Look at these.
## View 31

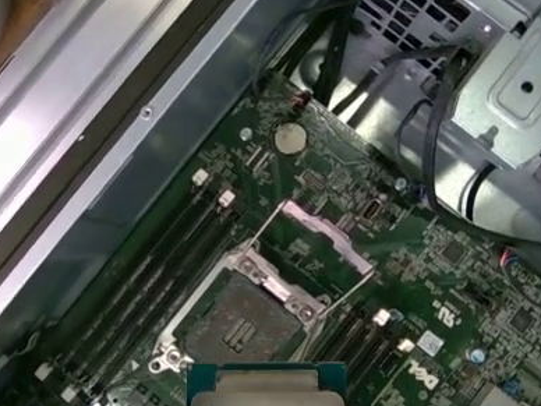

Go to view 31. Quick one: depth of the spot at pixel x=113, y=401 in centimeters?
The distance between the lens and the spot at pixel x=113, y=401 is 32.8 cm.
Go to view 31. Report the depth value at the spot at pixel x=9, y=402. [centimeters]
From the lens, the spot at pixel x=9, y=402 is about 32.4 cm away.
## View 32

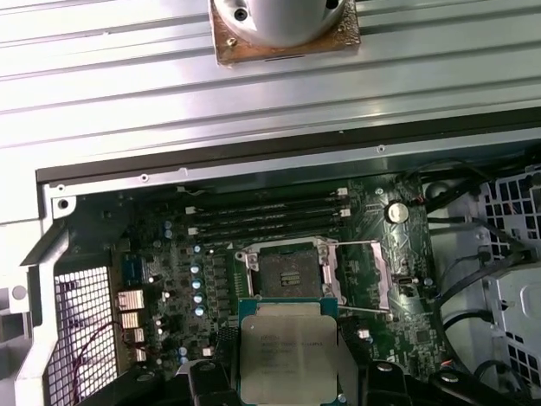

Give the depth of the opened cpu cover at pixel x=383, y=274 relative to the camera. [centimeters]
By my estimate, the opened cpu cover at pixel x=383, y=274 is 33.9 cm from the camera.
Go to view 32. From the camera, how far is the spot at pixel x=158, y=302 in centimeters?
The distance between the lens and the spot at pixel x=158, y=302 is 33.7 cm.
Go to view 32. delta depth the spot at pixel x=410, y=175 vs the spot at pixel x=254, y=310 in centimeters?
The depth of the spot at pixel x=410, y=175 exceeds that of the spot at pixel x=254, y=310 by 18.5 cm.
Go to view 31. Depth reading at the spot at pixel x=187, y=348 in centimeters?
The estimated depth of the spot at pixel x=187, y=348 from the camera is 33.1 cm.
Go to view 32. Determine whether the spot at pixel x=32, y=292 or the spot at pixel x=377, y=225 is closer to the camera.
When the spot at pixel x=32, y=292 and the spot at pixel x=377, y=225 are compared by distance to the camera, the closer is the spot at pixel x=32, y=292.
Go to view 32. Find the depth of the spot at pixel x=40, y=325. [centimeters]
Relative to the camera, the spot at pixel x=40, y=325 sits at a depth of 20.7 cm.
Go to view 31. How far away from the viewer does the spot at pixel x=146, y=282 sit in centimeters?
The spot at pixel x=146, y=282 is at a depth of 33.5 cm.
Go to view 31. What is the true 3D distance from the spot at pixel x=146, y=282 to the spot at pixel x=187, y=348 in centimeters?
The 3D distance between the spot at pixel x=146, y=282 and the spot at pixel x=187, y=348 comes to 4.7 cm.
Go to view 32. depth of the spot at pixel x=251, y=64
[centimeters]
Seen from the camera, the spot at pixel x=251, y=64 lies at a depth of 37.9 cm.
